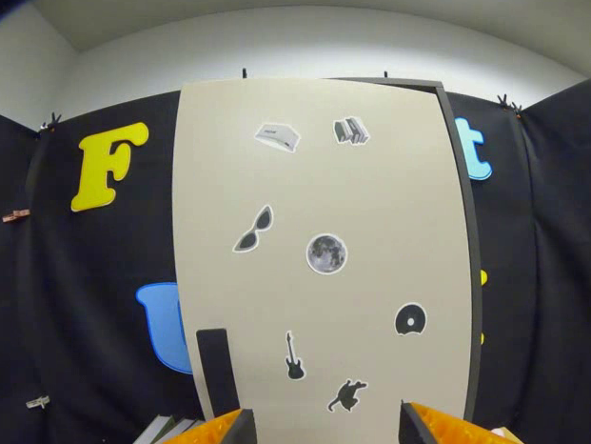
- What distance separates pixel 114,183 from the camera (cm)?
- Around 89.1 cm.
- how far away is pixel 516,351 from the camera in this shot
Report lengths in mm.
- Around 888 mm.
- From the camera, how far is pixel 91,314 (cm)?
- Around 79.4 cm.
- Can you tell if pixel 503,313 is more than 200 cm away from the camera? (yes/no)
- No.
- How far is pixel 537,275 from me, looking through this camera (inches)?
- Around 37.0 in.
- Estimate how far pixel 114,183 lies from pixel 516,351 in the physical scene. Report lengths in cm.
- Around 160.4 cm.
